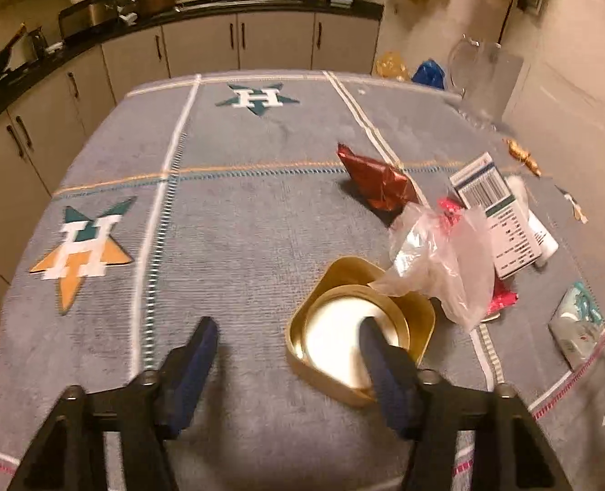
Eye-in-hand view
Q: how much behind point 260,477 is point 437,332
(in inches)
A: 2 inches
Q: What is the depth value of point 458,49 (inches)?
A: 13 inches
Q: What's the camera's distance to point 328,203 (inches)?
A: 8 inches
